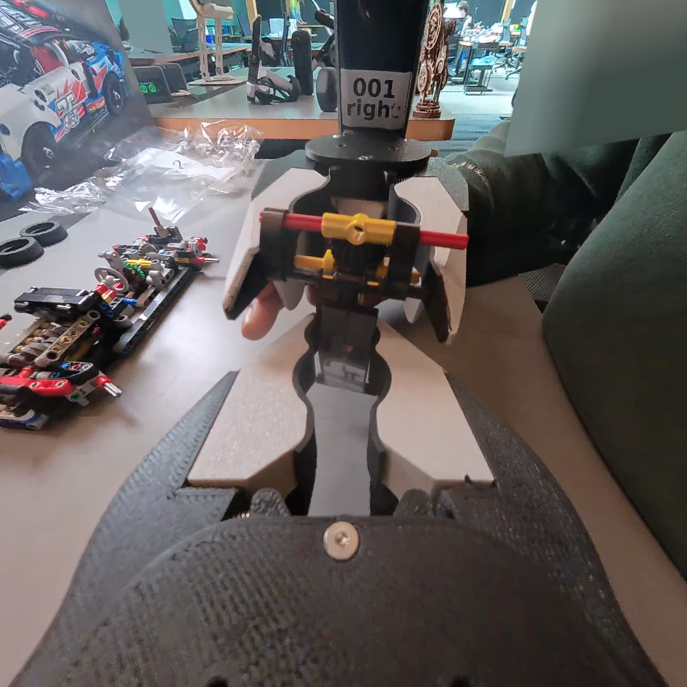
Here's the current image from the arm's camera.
Prompt: Which of these two is further from the camera: point (219, 5), point (6, 15)?
Response: Point (219, 5).

Prompt: please estimate depth for point (272, 521)
Response: 5.3 centimetres.

Prompt: Quick one: depth of point (378, 110)?
Response: 17.4 centimetres.

Prompt: Between point (378, 110) and point (272, 521), how far is it?
Response: 21.5 centimetres.

Prompt: Please report the distance between the lens and point (71, 284).
Response: 30.5 centimetres.

Prompt: depth of point (42, 142)
Response: 41.4 centimetres.

Prompt: Let me know the depth of point (180, 537).
Response: 5.4 centimetres.

